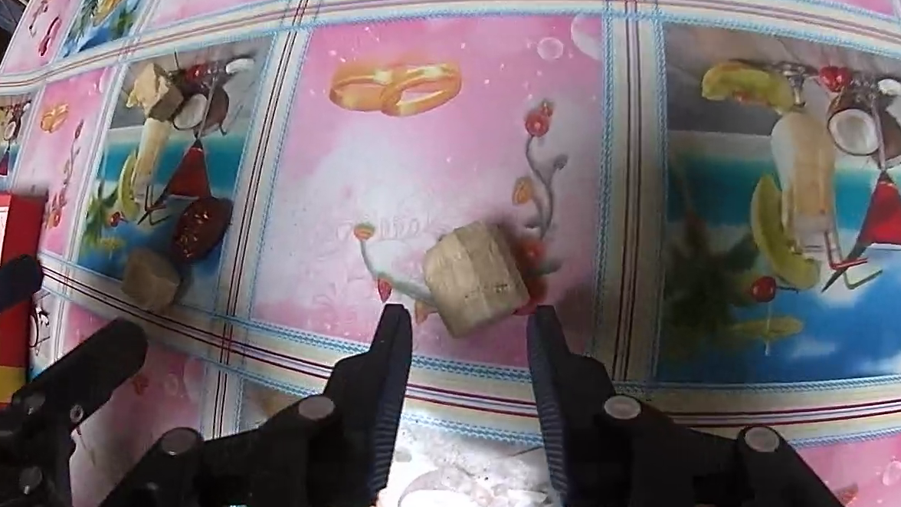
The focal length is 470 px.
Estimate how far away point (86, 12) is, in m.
0.27
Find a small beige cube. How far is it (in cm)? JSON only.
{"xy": [476, 284], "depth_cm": 12.6}
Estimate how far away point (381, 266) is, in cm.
15.7
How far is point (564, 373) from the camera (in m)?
0.09
